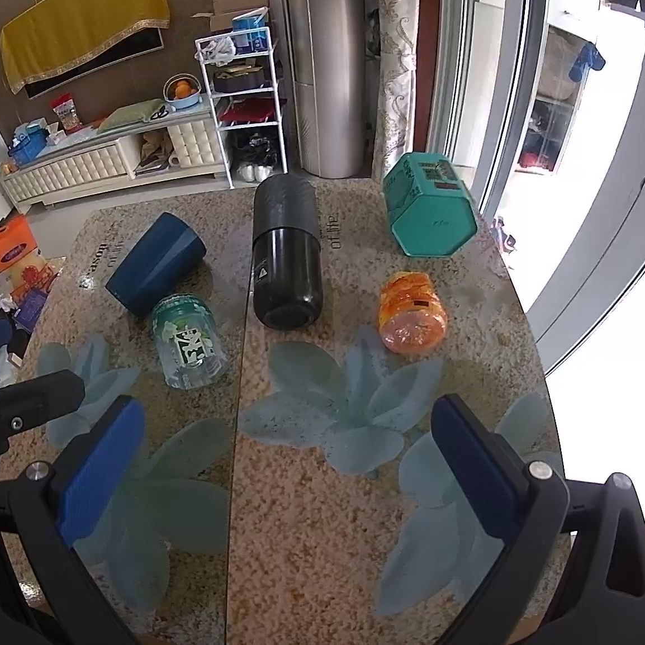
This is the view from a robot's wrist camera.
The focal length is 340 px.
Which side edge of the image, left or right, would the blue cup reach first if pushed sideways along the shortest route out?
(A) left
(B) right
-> (A)
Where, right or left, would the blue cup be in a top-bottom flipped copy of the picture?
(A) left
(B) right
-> (A)
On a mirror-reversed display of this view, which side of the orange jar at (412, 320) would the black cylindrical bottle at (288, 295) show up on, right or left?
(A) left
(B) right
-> (B)
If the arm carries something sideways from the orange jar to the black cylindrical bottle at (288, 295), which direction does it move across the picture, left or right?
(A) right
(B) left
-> (B)
